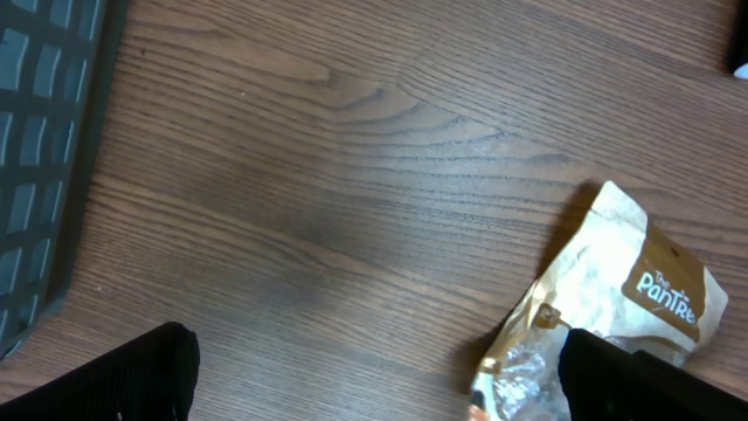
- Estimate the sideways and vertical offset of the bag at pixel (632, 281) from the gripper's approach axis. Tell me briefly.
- Move 0.183 metres to the right and 0.090 metres down.
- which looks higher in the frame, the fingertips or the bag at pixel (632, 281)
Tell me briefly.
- The bag at pixel (632, 281) is higher in the frame.
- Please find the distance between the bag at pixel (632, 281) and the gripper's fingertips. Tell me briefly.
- approx 0.252 metres
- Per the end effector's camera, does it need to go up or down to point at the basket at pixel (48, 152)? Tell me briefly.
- Head up to aim at the basket at pixel (48, 152).
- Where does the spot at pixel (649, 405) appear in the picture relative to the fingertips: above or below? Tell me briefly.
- The spot at pixel (649, 405) appears below the fingertips in the picture.
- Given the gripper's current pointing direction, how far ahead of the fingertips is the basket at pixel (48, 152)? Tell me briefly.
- About 0.128 metres, forward only.
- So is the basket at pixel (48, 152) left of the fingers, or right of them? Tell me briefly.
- Left!
